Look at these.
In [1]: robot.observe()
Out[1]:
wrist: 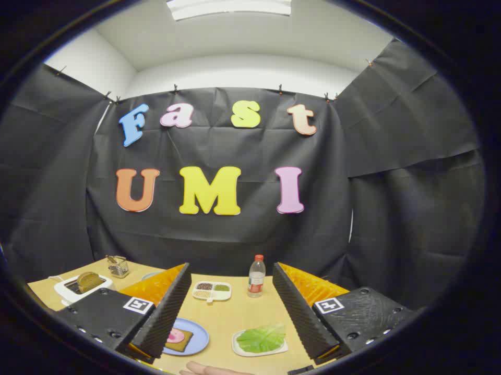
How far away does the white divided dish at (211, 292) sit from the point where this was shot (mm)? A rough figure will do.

555mm.

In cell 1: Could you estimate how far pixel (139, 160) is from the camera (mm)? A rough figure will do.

894mm.

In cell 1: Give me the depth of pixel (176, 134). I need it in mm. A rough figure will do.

939mm.

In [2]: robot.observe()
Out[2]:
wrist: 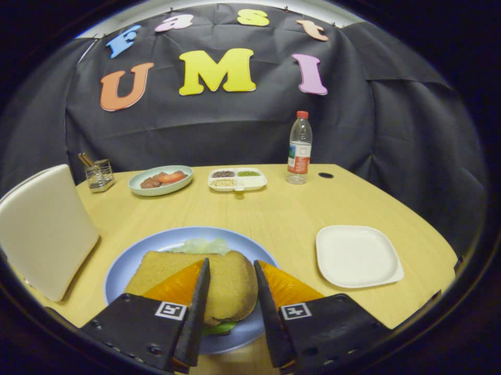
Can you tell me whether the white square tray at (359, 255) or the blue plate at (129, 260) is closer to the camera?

The blue plate.

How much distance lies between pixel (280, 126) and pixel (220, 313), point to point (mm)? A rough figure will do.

819mm.

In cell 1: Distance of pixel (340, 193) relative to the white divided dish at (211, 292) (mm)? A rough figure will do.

941mm.

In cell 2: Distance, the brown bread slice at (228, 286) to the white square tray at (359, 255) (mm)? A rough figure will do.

211mm.

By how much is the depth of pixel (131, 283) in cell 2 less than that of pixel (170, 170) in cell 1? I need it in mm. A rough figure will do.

818mm.

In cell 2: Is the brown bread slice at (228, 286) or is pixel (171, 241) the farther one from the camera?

Pixel (171, 241).

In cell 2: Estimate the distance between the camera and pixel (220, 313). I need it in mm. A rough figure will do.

89mm.

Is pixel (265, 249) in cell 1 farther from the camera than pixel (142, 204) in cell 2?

Yes.

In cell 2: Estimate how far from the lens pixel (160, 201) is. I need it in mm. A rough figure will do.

366mm.

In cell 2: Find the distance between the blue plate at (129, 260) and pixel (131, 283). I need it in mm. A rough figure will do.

77mm.

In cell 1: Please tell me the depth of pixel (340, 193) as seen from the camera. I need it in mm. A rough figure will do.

945mm.

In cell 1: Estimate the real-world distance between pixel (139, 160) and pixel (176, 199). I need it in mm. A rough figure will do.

401mm.

